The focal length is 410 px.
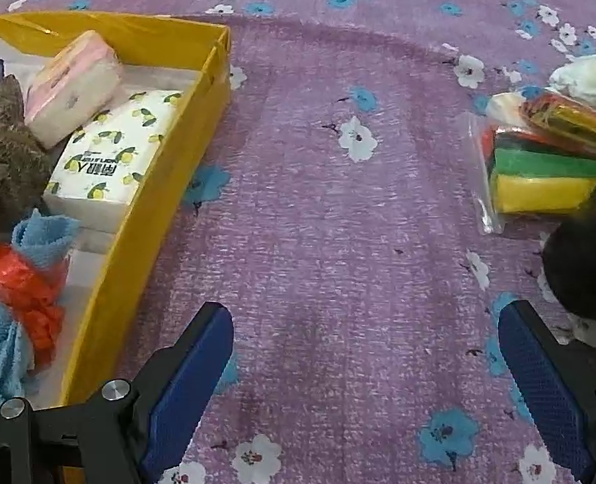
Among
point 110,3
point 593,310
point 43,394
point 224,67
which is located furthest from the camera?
point 110,3

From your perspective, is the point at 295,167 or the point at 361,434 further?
the point at 295,167

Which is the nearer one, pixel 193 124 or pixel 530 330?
pixel 530 330

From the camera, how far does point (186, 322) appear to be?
0.160 meters

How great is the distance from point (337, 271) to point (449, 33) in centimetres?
23.4

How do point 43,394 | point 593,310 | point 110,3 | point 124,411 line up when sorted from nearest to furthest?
1. point 124,411
2. point 43,394
3. point 593,310
4. point 110,3

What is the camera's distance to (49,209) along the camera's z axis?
162 millimetres

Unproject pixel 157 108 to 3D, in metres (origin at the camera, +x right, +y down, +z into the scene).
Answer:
(-0.070, -0.062, 0.184)

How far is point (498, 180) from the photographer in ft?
0.616

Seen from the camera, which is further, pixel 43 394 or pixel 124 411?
pixel 43 394

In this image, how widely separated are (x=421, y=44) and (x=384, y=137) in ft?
0.333

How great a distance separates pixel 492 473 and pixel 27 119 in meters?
0.254

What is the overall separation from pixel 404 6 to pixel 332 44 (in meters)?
0.102

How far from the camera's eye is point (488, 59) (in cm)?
27.0

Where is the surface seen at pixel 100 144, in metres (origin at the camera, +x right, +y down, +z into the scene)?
(-0.093, -0.042, 0.169)

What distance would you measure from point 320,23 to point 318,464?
0.275 m

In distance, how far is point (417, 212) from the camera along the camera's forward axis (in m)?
0.192

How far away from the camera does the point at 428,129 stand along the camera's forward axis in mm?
222

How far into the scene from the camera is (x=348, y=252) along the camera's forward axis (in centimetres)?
18.0

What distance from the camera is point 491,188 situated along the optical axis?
0.642 feet

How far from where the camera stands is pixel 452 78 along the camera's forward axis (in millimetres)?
249

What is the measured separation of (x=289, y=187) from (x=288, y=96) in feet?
0.218

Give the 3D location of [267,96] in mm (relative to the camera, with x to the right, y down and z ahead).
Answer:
(-19, -83, 227)
